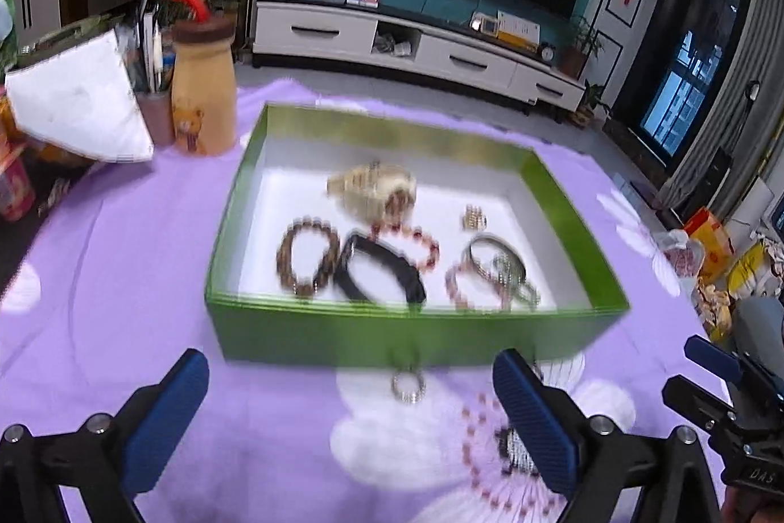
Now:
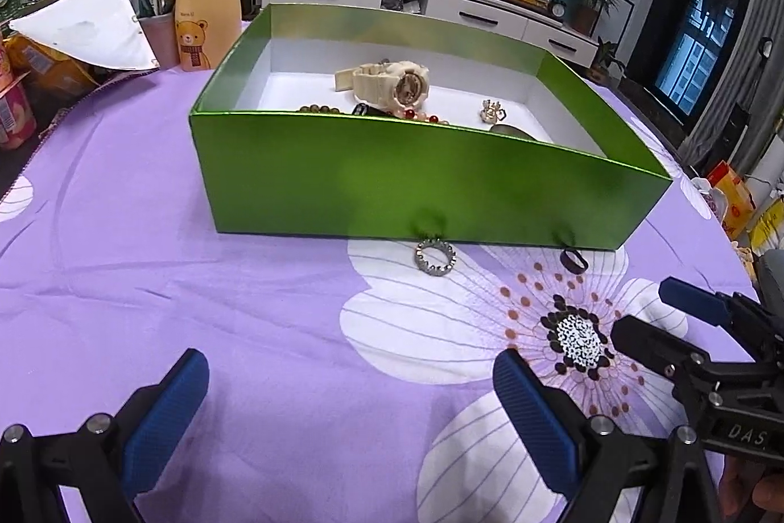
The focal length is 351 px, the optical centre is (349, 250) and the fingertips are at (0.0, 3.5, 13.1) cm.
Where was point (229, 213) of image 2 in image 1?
[236, 352]
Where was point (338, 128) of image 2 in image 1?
[333, 316]
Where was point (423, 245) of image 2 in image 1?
[399, 376]
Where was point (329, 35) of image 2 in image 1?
[322, 135]
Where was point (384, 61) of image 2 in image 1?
[375, 163]
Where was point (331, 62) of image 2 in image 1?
[323, 159]
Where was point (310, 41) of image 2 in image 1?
[304, 139]
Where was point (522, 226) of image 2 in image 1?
[488, 346]
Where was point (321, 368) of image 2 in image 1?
[311, 474]
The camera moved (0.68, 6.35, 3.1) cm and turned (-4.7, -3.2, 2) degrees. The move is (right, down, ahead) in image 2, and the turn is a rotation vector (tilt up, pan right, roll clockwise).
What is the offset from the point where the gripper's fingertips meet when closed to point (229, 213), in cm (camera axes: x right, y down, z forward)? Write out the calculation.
In image 1: (236, 352)
Lens distortion: too large to triangulate
Depth by eye ≈ 16.6 cm
Right of the camera ≈ -5.9 cm
Down from the camera ≈ -1.9 cm
From the fingertips = (right, down, depth) - fingertips = (-5.9, -1.9, 16.6) - (0.0, 3.5, 13.1) = (-5.9, -5.4, 3.5) cm
Between the fingers? no
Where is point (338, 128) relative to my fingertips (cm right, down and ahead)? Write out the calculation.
In image 1: (333, 316)
Lens distortion: small
Without the rotation = (333, 316) rotated by (4.7, 3.2, -2) degrees = (354, 287)
Disparity in y = 287 - 128 = 159 px
Pixels from centre = 287 - 250 = 37 px
Depth = (focal length * move down - pixels from centre * move ahead) / disparity = (351 * 6.35 - 37 * 3.1) / 159 = (2228.85 - 114.7) / 159 = 2114.15 / 159 = 13.3 cm
Right of the camera ≈ -0.4 cm
Down from the camera ≈ -4.9 cm
From the fingertips = (right, down, depth) - fingertips = (-0.4, -4.9, 13.3) - (0.0, 3.5, 13.1) = (-0.4, -8.4, 0.2) cm
Between the fingers? no
